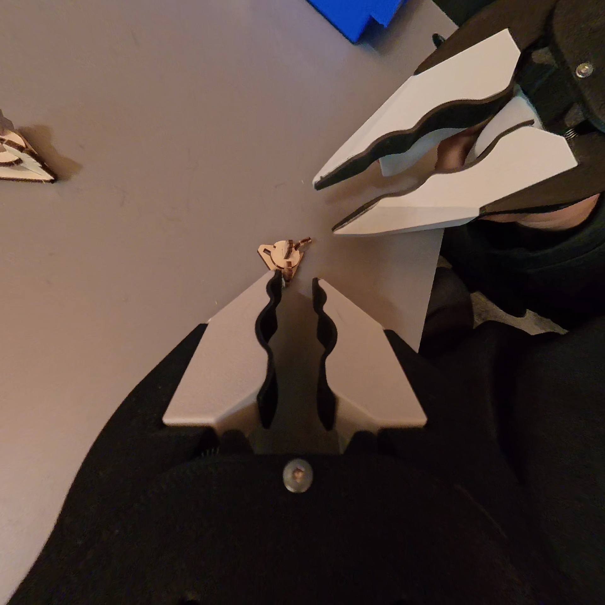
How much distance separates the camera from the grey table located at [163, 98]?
roughly 157 millimeters
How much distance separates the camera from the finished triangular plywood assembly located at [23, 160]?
roughly 112 millimeters
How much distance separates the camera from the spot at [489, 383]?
roughly 189 millimeters
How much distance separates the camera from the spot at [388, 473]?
roughly 51 millimeters
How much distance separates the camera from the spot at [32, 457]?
roughly 98 millimeters
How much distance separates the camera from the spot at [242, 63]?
roughly 188 millimeters
